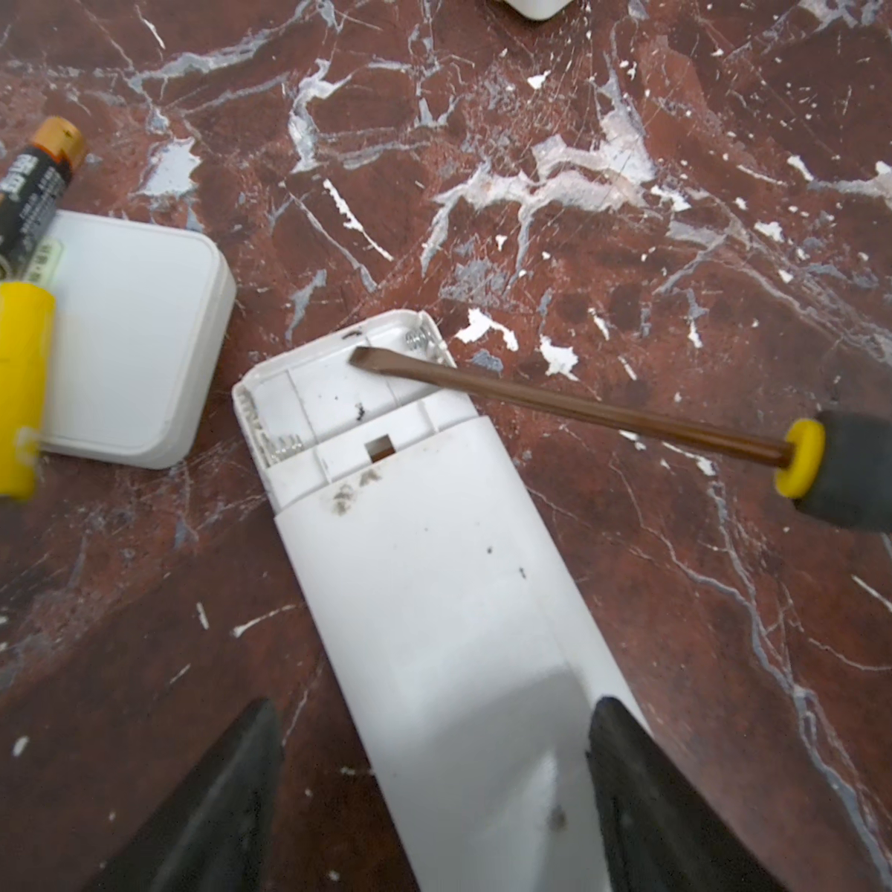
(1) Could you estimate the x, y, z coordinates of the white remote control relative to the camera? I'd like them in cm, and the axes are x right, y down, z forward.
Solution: (0.2, 2.6, 10.5)
